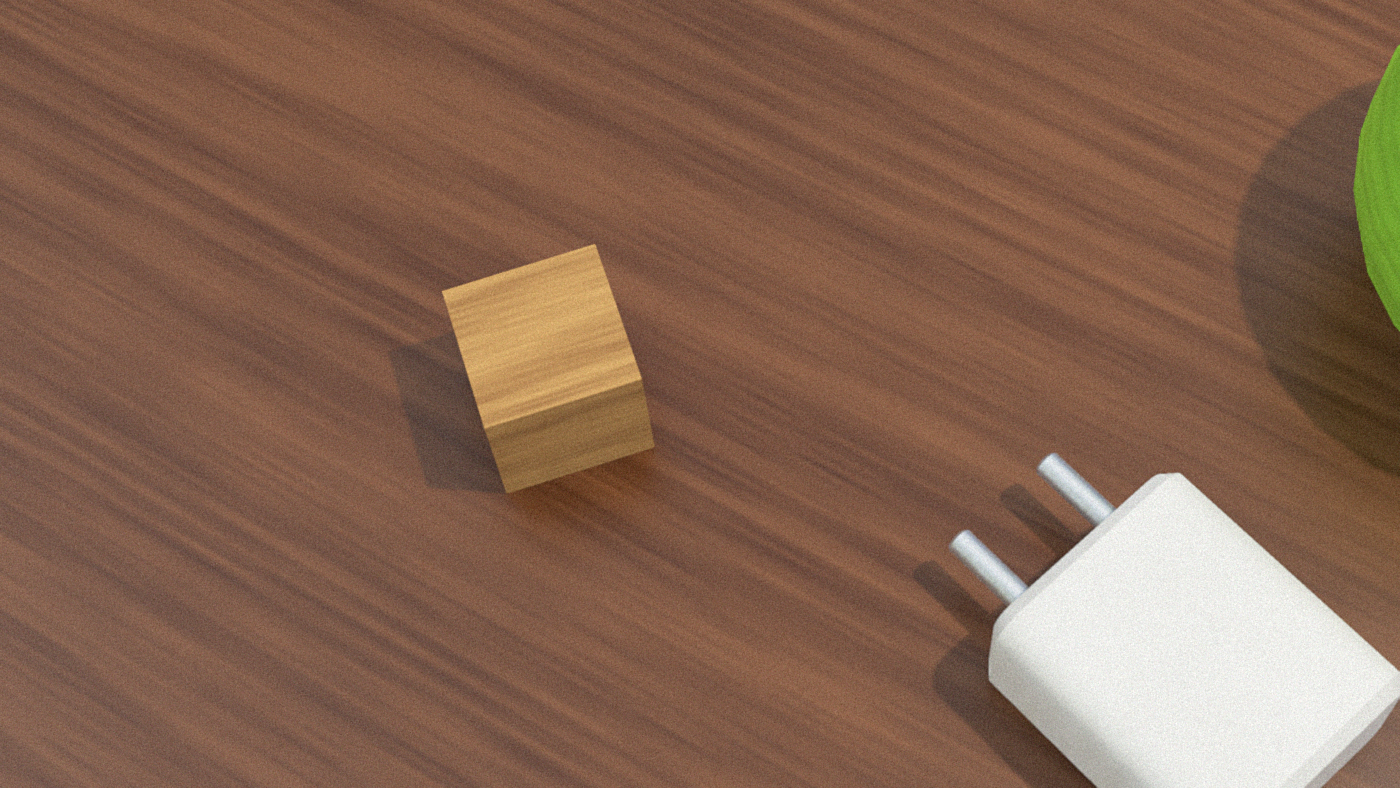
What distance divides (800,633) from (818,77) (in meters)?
0.104

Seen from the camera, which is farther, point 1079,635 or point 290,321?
point 290,321

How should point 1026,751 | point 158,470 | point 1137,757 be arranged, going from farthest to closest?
point 158,470 → point 1026,751 → point 1137,757

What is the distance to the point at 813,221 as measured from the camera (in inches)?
15.84

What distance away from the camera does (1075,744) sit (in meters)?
0.346

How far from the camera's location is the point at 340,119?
417mm

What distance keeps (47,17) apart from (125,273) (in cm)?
5.8

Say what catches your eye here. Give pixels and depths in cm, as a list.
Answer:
- cube [550,368]: 36.5 cm

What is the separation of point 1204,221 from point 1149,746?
0.345 feet

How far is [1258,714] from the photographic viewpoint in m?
0.333

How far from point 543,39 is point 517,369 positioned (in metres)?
0.083

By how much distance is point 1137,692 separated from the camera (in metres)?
0.336

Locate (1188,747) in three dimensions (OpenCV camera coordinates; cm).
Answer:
(6.9, 5.0, 33.2)

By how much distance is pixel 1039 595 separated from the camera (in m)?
0.343

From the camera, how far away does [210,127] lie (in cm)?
41.8

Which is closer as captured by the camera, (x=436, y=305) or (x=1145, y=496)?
(x=1145, y=496)

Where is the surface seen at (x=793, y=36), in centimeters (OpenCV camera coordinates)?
(1.7, -6.4, 41.9)

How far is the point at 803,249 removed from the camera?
1.313ft
